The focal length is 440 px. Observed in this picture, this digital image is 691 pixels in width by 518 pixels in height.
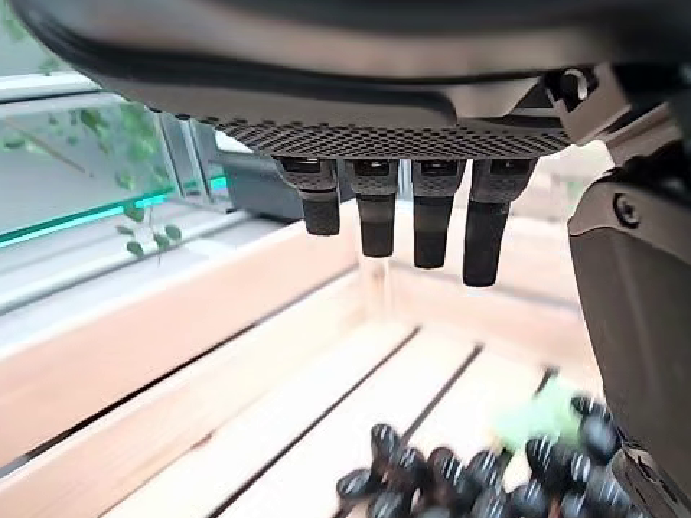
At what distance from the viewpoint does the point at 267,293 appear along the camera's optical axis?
1.236 feet

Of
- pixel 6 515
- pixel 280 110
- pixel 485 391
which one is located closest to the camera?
pixel 280 110

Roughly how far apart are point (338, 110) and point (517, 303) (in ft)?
1.10

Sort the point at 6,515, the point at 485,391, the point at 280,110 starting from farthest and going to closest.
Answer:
the point at 485,391, the point at 6,515, the point at 280,110

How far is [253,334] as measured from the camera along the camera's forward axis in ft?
1.20

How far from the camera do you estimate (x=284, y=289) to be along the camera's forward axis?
0.39 metres

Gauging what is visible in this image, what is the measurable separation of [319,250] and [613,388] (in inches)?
13.58

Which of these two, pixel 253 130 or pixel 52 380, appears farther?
pixel 52 380

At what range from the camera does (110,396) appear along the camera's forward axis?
29.4 centimetres

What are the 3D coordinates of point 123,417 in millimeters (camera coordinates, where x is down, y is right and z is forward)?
(104, -143, 296)

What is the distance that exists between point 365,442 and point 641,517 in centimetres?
18.1

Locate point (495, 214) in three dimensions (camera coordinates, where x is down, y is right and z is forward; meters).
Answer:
(-0.014, 0.049, 0.139)

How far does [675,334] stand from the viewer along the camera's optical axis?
2.26 inches

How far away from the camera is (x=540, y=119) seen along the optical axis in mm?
65

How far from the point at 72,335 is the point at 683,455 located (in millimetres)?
298

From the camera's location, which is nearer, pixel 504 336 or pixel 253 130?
pixel 253 130

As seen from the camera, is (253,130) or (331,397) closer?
(253,130)

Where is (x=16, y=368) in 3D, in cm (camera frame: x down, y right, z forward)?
(6.0, -17.6, 25.5)

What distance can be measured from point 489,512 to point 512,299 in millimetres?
195

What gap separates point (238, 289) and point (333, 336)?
0.12m

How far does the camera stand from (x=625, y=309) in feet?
0.21

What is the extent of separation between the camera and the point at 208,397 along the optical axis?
0.34 meters

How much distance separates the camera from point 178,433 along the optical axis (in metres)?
0.33
